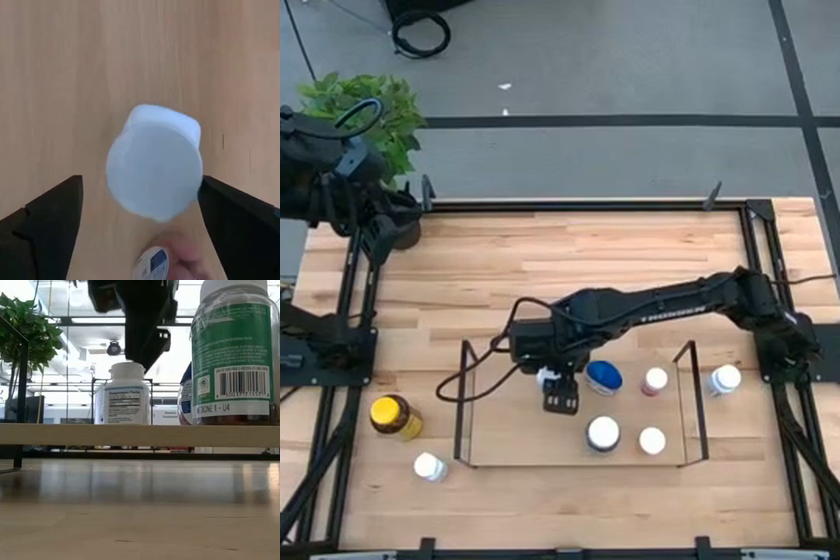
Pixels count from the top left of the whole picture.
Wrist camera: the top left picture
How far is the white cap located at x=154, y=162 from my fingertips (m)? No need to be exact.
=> 0.01 m.
